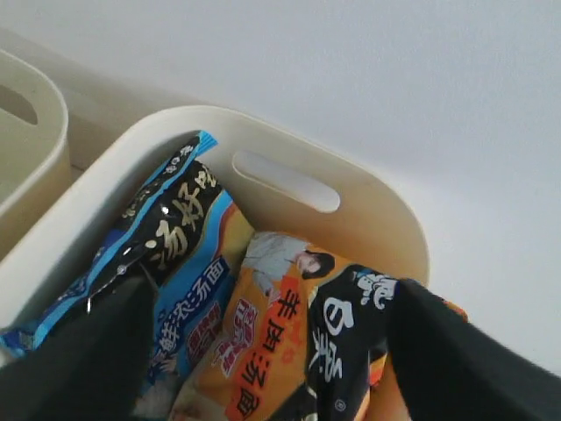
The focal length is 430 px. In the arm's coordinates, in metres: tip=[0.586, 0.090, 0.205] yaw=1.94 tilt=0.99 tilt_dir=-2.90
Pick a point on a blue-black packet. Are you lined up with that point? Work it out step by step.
Blue-black packet: at (180, 238)
Going straight down, the gripper lands at: (223, 393)
Error right in the picture ≈ -0.032 m
Error up in the picture ≈ 0.072 m
Picture right, in the arm's axes = (cos(yaw), sin(yaw)) = (cos(1.94), sin(1.94)) = (-0.361, 0.933)
Picture up, in the arm's axes = (-sin(yaw), cos(yaw)) = (-0.933, -0.361)
Move = error right · picture right + error up · picture up = -0.032 · (-0.361, 0.933) + 0.072 · (-0.933, -0.361) = (-0.056, -0.056) m
Target = tip + move = (0.586, 0.090) + (-0.056, -0.056) = (0.530, 0.034) m
Distance to move = √((-0.056)² + (-0.056)²) = 0.079 m
Lined up (within 0.02 m)? 0.079 ≥ 0.02, so no
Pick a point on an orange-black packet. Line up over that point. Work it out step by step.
Orange-black packet: at (281, 333)
Going straight down, the gripper lands at: (223, 393)
Error right in the picture ≈ 0.024 m
Error up in the picture ≈ 0.023 m
Picture right, in the arm's axes = (cos(yaw), sin(yaw)) = (cos(1.94), sin(1.94)) = (-0.361, 0.933)
Picture up, in the arm's axes = (-sin(yaw), cos(yaw)) = (-0.933, -0.361)
Move = error right · picture right + error up · picture up = 0.024 · (-0.361, 0.933) + 0.023 · (-0.933, -0.361) = (-0.030, 0.014) m
Target = tip + move = (0.586, 0.090) + (-0.030, 0.014) = (0.556, 0.104) m
Distance to move = √((-0.030)² + 0.014²) = 0.033 m
Lined up before moving (within 0.02 m)? 0.033 ≥ 0.02, so no
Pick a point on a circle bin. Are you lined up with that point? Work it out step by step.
Circle bin: at (367, 179)
Going straight down, the gripper lands at: (223, 393)
Error right in the picture ≈ 0.067 m
Error up in the picture ≈ 0.105 m
Picture right, in the arm's axes = (cos(yaw), sin(yaw)) = (cos(1.94), sin(1.94)) = (-0.361, 0.933)
Picture up, in the arm's axes = (-sin(yaw), cos(yaw)) = (-0.933, -0.361)
Move = error right · picture right + error up · picture up = 0.067 · (-0.361, 0.933) + 0.105 · (-0.933, -0.361) = (-0.122, 0.025) m
Target = tip + move = (0.586, 0.090) + (-0.122, 0.025) = (0.464, 0.115) m
Distance to move = √((-0.122)² + 0.025²) = 0.125 m
Lined up (within 0.02 m)? 0.125 ≥ 0.02, so no
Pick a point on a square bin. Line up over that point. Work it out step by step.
Square bin: at (25, 139)
Going straight down, the gripper lands at: (223, 393)
Error right in the picture ≈ -0.143 m
Error up in the picture ≈ 0.151 m
Picture right, in the arm's axes = (cos(yaw), sin(yaw)) = (cos(1.94), sin(1.94)) = (-0.361, 0.933)
Picture up, in the arm's axes = (-sin(yaw), cos(yaw)) = (-0.933, -0.361)
Move = error right · picture right + error up · picture up = -0.143 · (-0.361, 0.933) + 0.151 · (-0.933, -0.361) = (-0.089, -0.188) m
Target = tip + move = (0.586, 0.090) + (-0.089, -0.188) = (0.497, -0.098) m
Distance to move = √((-0.089)² + (-0.188)²) = 0.208 m
Lined up before moving (within 0.02 m)? 0.208 ≥ 0.02, so no
